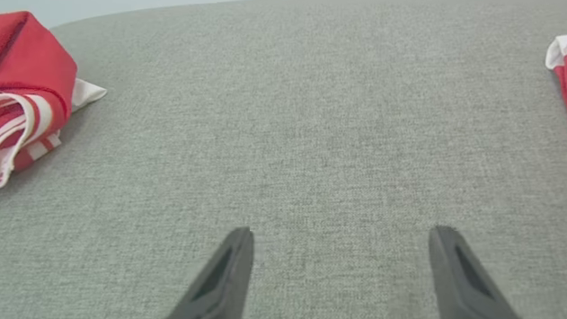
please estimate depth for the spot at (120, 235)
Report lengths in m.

0.197

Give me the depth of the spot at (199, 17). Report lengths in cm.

39.3

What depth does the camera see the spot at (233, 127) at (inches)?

9.5

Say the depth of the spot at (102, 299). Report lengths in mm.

174

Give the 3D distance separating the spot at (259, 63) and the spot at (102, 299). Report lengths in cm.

17.8

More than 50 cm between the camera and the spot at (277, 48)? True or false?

False.

